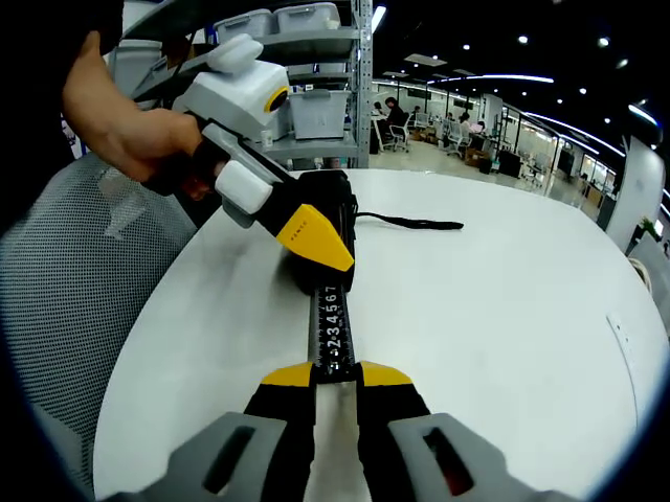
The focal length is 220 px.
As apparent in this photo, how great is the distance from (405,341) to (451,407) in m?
0.059

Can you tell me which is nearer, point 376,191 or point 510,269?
point 510,269

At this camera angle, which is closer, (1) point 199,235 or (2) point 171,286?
(2) point 171,286

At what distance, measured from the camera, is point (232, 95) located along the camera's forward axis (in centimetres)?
11.7

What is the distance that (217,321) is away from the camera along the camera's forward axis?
0.504 feet

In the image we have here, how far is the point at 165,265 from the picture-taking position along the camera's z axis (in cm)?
23.1

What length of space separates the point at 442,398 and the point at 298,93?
3.763 ft

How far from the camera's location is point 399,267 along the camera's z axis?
20.7 centimetres

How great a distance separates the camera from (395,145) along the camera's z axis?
3.927 metres

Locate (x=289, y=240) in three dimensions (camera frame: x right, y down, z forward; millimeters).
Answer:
(-35, -13, 150)

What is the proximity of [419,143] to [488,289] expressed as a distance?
5.687 meters

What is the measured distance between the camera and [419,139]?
4.913 metres

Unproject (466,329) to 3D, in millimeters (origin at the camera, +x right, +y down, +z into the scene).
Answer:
(101, 56, 148)

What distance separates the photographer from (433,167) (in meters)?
3.294

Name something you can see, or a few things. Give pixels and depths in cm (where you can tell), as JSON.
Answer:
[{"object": "mesh chair", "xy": [83, 304]}, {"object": "case", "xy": [333, 191], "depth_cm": 17.7}]

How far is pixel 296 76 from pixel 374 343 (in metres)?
2.254

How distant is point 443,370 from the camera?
0.406 ft

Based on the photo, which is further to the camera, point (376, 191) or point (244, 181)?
point (376, 191)
